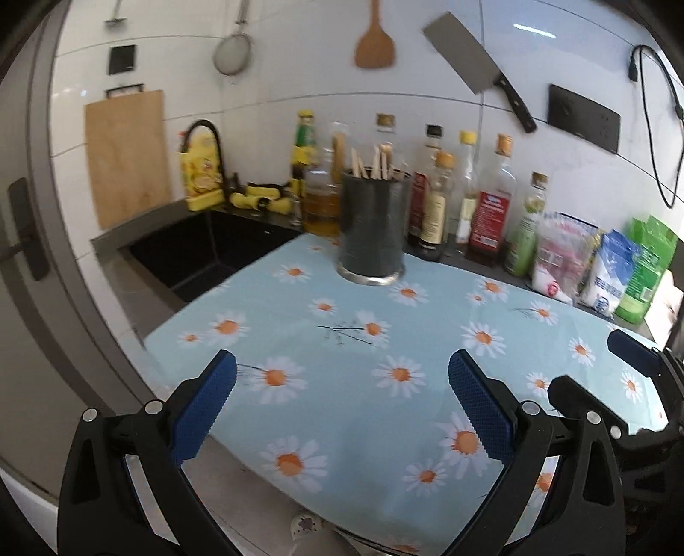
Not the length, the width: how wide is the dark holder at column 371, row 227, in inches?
Around 4 inches.
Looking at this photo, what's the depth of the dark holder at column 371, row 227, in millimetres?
Around 365 millimetres.
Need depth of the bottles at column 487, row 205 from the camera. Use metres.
Around 0.42 metres.
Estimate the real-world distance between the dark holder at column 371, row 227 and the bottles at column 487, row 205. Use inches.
Around 10 inches.
